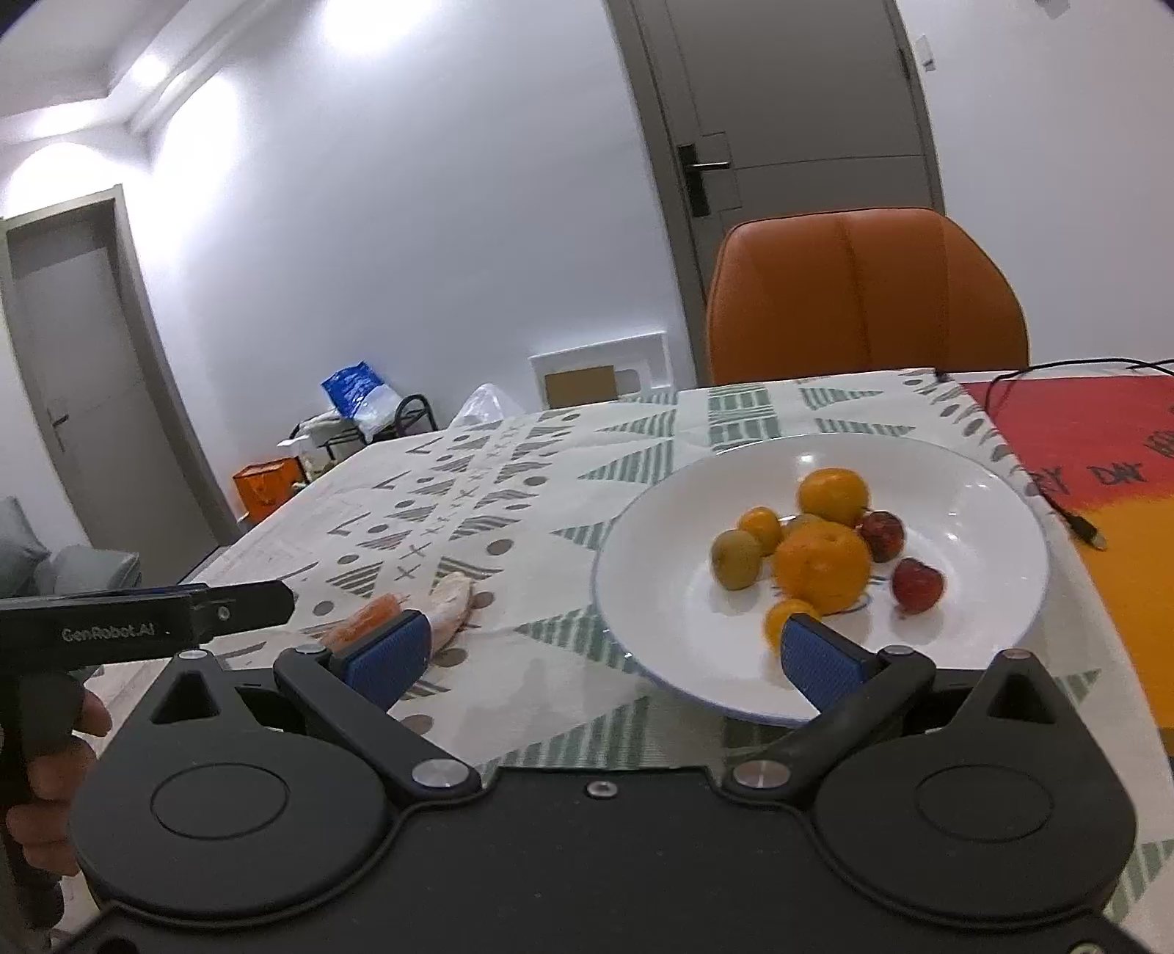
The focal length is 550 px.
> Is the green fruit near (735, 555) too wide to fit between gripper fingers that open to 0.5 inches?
yes
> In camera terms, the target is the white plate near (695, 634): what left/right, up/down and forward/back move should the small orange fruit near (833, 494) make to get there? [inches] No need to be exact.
left 3 inches, down 2 inches and back 1 inch
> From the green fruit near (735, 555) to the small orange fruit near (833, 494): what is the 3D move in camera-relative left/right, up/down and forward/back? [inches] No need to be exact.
right 2 inches, up 1 inch and forward 0 inches
